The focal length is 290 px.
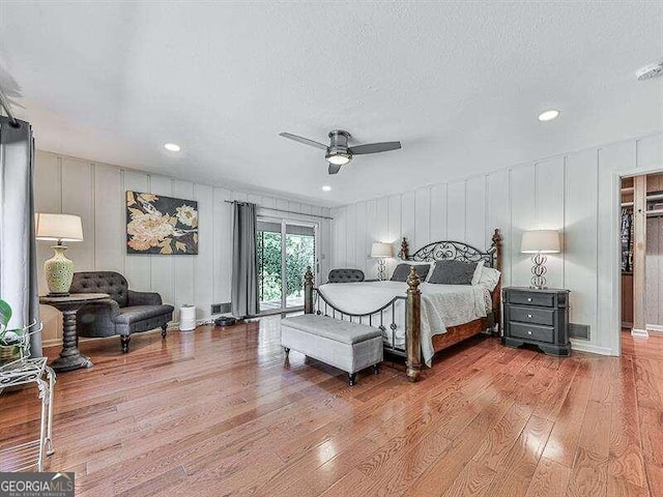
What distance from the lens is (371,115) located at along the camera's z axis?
271 centimetres

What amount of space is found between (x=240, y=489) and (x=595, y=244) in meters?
4.42

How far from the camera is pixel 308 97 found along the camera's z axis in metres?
2.44

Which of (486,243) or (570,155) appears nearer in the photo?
(570,155)

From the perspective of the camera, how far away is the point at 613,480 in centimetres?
151

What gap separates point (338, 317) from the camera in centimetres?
376

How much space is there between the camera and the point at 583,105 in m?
2.56

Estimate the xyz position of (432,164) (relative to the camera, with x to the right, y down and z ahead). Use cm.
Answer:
(141, -118, 410)

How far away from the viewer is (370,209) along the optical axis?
6.42m

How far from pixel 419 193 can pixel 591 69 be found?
135 inches

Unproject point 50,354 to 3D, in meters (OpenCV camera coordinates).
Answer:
(-3.33, 1.26, 3.49)

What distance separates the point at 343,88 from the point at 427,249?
3.67 metres

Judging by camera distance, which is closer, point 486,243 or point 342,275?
point 486,243

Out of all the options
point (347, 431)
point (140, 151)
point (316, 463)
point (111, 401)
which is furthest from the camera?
point (140, 151)

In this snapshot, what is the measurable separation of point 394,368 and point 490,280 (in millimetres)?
2213

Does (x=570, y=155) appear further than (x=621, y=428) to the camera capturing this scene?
Yes

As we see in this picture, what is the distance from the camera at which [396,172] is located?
4.50 metres

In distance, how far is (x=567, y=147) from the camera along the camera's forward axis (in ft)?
11.8

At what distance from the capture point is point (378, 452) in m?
1.74

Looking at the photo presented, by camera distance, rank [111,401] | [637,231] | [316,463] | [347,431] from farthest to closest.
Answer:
1. [637,231]
2. [111,401]
3. [347,431]
4. [316,463]

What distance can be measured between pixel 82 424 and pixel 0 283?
142cm

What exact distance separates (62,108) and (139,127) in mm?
584

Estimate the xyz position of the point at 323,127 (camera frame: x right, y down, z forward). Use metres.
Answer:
(-0.08, -1.21, 2.96)
